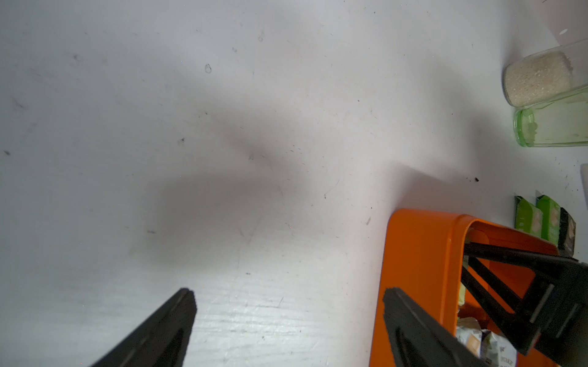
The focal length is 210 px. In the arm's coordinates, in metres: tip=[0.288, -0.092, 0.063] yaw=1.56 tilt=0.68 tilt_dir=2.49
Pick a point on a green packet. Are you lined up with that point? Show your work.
Green packet: pixel (527, 213)
Going straight down, the gripper lands at: (257, 262)
Gap right in the picture ≈ 0.390 m
Gap up in the picture ≈ 0.017 m
Picture right, in the arm's axes = (cos(yaw), sin(yaw)) = (cos(1.56), sin(1.56)) = (0.011, 1.000)
Picture up, in the arm's axes = (-sin(yaw), cos(yaw)) = (-1.000, 0.011)
Move = gap right * picture right + gap up * picture up = 0.390 * (0.011, 1.000) + 0.017 * (-1.000, 0.011) = (-0.013, 0.390) m
Goal = tip + move = (0.288, -0.092) + (-0.013, 0.390) = (0.275, 0.298) m
Distance to move = sqrt((-0.013)^2 + 0.390^2) = 0.390 m
Lined up (within 0.02 m)? 0.390 >= 0.02, so no
